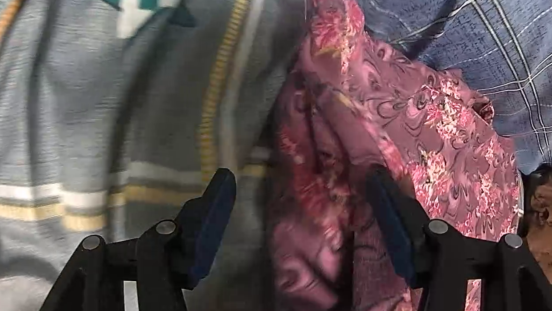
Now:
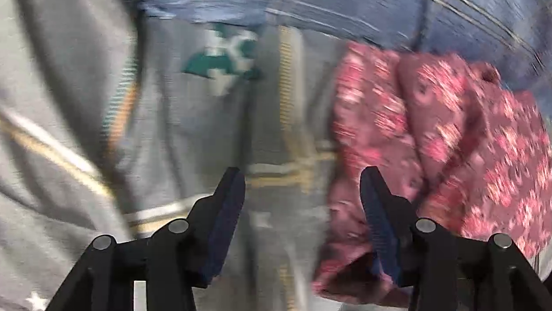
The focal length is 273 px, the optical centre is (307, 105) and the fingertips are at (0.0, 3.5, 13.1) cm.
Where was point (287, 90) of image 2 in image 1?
[223, 54]
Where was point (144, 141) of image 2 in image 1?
[8, 83]
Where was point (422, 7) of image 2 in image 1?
out of view
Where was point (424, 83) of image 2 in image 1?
[415, 98]
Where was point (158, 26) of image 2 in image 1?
out of view
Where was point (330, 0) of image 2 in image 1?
out of view
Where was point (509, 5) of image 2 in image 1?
[539, 36]
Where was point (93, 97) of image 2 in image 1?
out of view
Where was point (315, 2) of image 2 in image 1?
out of view
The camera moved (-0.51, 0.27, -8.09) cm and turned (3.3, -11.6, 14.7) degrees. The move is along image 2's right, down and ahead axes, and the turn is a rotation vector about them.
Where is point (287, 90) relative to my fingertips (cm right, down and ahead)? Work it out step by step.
Same point in image 1: (223, 54)
Lens distortion: too large to triangulate
Estimated depth ≈ 23.5 cm
Right of the camera = (x - centre x) × depth / focal length = (287 - 307) × 23.5 / 273 = -1.7 cm
Down from the camera = (y - centre y) × depth / focal length = (90 - 105) × 23.5 / 273 = -1.3 cm
Offset = (right, down, depth) - fingertips = (-1.7, -1.3, 23.5) - (0.0, 3.5, 13.1) = (-1.7, -4.8, 10.4) cm
Would closing now pinch that exact spot? no
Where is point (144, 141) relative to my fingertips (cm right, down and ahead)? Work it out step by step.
Same point in image 1: (8, 83)
Lens distortion: too large to triangulate
Estimated depth ≈ 18.0 cm
Right of the camera ≈ -12.5 cm
Down from the camera ≈ 2.8 cm
Offset = (right, down, depth) - fingertips = (-12.5, 2.8, 18.0) - (0.0, 3.5, 13.1) = (-12.5, -0.7, 4.9) cm
Would closing now pinch that exact spot? no
